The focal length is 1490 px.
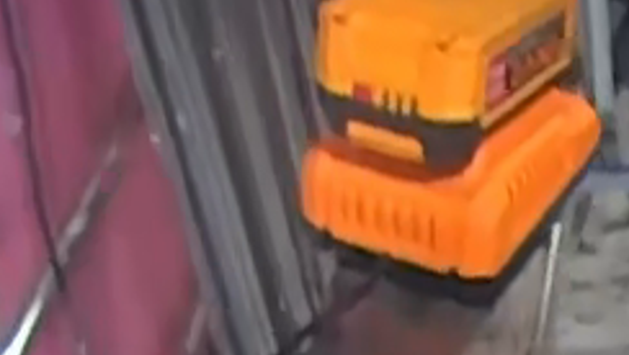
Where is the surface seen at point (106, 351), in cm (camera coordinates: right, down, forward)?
(-18.0, 15.1, 132.9)

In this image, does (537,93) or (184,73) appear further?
(184,73)

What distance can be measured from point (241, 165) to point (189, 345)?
0.274 m

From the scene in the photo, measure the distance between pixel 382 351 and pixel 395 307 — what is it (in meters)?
0.029

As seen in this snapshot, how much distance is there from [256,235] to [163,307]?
15.5cm

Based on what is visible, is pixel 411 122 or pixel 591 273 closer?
pixel 411 122

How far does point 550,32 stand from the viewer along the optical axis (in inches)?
24.99

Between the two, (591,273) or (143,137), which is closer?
(143,137)

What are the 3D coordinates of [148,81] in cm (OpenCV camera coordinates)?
(-12.2, -7.1, 110.9)

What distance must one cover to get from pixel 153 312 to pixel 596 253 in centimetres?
86.6

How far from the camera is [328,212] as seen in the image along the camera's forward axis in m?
0.642

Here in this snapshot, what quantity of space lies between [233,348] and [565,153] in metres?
0.679

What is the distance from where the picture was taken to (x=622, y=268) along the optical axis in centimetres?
205.4

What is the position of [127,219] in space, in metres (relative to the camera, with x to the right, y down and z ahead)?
(-0.154, 0.035, 1.255)

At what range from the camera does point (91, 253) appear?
49.96 inches

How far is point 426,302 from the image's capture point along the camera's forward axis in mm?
646

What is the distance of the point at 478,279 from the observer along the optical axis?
62.6cm

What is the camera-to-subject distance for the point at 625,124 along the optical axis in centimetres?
237.1

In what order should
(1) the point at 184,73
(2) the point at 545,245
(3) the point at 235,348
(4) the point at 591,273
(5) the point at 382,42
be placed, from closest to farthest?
(5) the point at 382,42 → (2) the point at 545,245 → (1) the point at 184,73 → (3) the point at 235,348 → (4) the point at 591,273

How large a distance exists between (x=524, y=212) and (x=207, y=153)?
561 millimetres

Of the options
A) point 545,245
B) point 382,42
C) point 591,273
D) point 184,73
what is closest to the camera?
point 382,42

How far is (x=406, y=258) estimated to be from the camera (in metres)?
0.625

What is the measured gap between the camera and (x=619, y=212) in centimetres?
208.8
